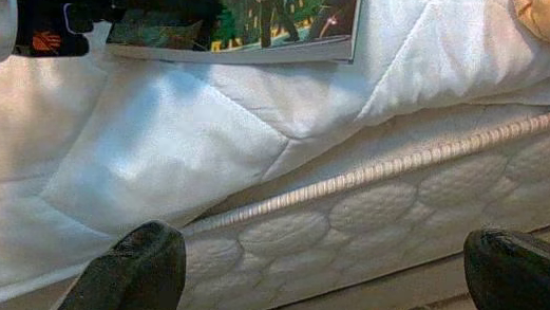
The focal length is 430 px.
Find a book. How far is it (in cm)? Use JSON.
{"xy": [227, 7], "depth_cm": 24.1}
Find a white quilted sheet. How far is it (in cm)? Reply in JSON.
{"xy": [79, 150], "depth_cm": 25.4}
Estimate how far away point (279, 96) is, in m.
0.248
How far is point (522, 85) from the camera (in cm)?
27.1
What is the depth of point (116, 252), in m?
0.081
